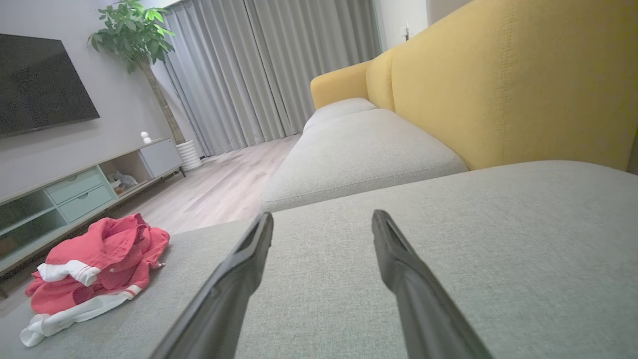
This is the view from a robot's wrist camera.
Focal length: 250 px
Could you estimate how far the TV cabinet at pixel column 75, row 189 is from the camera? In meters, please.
around 1.75m
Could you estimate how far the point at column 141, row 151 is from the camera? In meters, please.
around 2.37m
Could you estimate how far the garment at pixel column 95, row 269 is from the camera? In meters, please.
around 0.28m
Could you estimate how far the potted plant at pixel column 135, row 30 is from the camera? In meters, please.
around 2.50m
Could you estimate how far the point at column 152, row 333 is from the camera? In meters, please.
around 0.25m
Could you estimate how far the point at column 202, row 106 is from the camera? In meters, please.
around 3.59m
